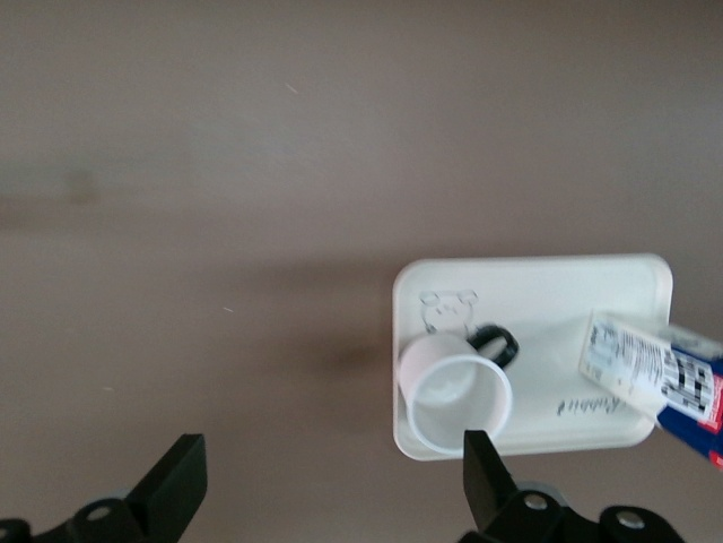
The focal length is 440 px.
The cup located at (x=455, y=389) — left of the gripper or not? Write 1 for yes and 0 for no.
0
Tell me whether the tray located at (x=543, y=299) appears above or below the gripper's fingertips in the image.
The tray located at (x=543, y=299) appears above the gripper's fingertips in the image.
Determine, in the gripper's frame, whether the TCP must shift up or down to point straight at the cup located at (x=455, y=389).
It's down in the gripper's frame.
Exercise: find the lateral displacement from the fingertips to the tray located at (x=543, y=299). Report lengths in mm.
I'd say 200 millimetres to the right.
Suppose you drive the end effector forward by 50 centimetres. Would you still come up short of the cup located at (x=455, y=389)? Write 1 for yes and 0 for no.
0
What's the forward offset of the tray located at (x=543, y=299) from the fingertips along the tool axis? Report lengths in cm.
30.4 centimetres from the fingertips.
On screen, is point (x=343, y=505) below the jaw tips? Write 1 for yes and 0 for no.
1.
